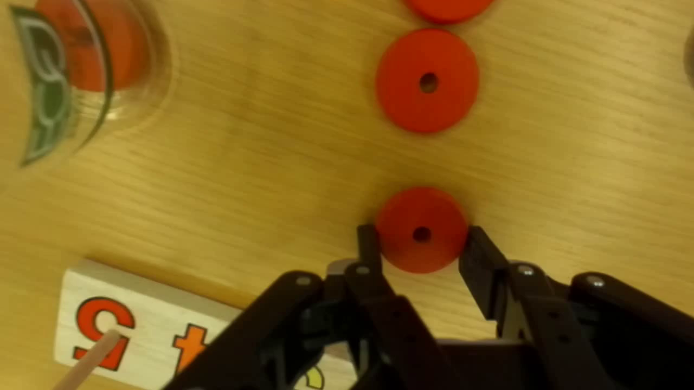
[request] A scan reads the image's pixels row by row starting from the bottom. Which does it reach first, the red holed disc at (420, 220) or the orange circle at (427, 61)?
[reply] the red holed disc
[request] A curtain is lowered over the photo from its top edge. Which of the orange circle or the red holed disc at (420, 220) gets covered first?
[reply] the orange circle
[request] In an upside-down mirrored copy of this picture, flipped only top to bottom, which half holds the part of the numbered peg board at (169, 321): right or left?
[reply] left
[request] Which side of the image, right or left, is nearer to the numbered peg board at (169, 321)?
[reply] left
[request] Suppose the orange circle slid a tiny bit right within the picture. Would its on-screen distance from the small red-orange round disc at (123, 31) grow?
[reply] yes
[request] Is a rightward sweep from the image centre the one that risks meeting the small red-orange round disc at (123, 31)?
[reply] no
